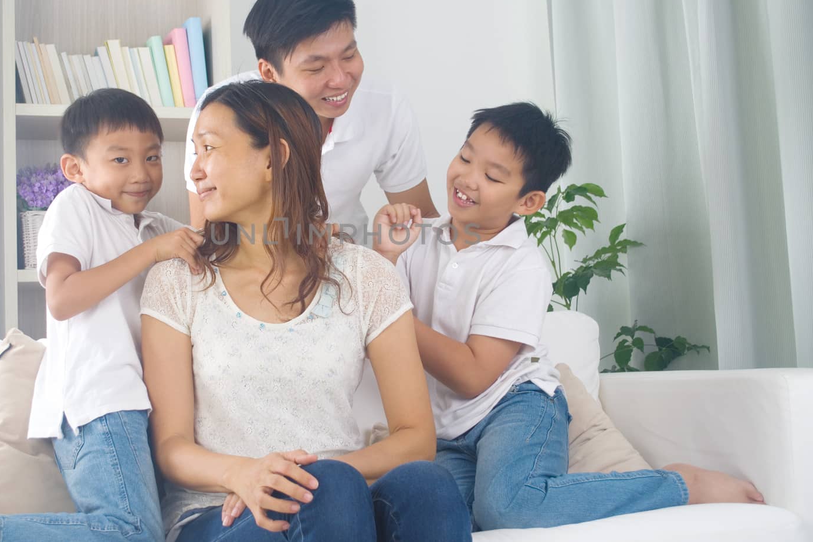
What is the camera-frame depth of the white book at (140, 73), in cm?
280.9
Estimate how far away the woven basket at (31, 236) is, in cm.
260.0
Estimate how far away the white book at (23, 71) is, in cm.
266.0
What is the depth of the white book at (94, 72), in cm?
277.0
